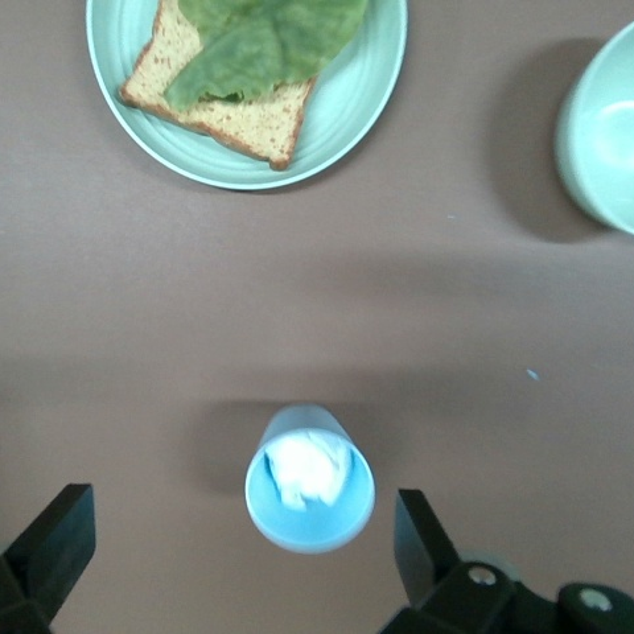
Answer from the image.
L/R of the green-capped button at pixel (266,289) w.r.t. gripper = green-capped button not found
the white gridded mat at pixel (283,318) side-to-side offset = no white gridded mat visible
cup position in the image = (311,478)
